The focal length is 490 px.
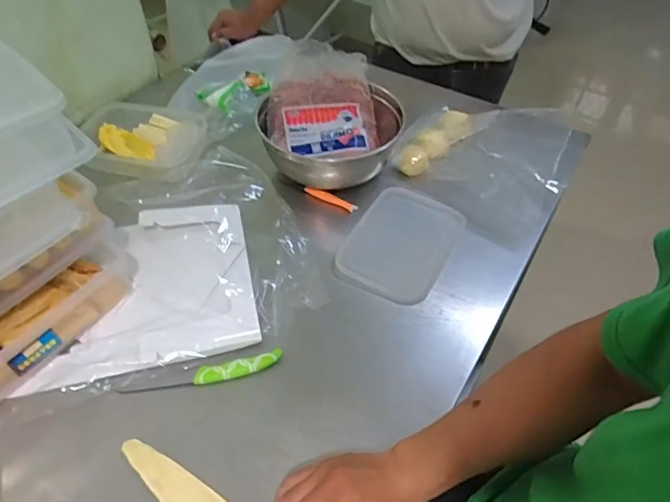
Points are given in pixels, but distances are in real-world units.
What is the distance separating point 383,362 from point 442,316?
0.343 ft

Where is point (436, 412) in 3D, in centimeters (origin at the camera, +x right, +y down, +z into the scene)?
(11.6, 18.5, 56.4)

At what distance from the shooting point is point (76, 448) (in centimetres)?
52.5

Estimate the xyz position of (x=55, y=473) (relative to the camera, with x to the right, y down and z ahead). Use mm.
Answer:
(-287, 228, 507)

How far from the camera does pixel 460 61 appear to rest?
122.5cm

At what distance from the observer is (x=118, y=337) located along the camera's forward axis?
608 mm

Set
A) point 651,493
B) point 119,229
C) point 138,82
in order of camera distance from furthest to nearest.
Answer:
point 138,82 → point 119,229 → point 651,493

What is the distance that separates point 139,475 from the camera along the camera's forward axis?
1.653 feet

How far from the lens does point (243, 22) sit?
3.921 ft

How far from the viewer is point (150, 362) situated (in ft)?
1.899

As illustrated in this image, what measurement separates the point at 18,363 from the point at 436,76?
1123 millimetres

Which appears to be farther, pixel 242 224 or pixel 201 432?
pixel 242 224

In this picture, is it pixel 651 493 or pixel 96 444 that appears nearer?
pixel 651 493

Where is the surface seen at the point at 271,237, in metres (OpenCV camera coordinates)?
(-0.089, -0.019, 0.694)

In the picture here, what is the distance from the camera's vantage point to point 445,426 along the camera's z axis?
1.479 ft

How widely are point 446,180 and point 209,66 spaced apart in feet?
1.710

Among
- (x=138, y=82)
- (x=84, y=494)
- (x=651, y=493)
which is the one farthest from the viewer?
(x=138, y=82)

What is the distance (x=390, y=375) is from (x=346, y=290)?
0.412 feet

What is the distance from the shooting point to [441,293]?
2.183ft

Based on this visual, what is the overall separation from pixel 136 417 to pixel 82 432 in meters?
0.057

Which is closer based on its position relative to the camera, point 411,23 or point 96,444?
point 96,444

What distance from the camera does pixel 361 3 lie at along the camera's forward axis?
2328 millimetres

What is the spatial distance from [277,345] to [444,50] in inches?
35.93
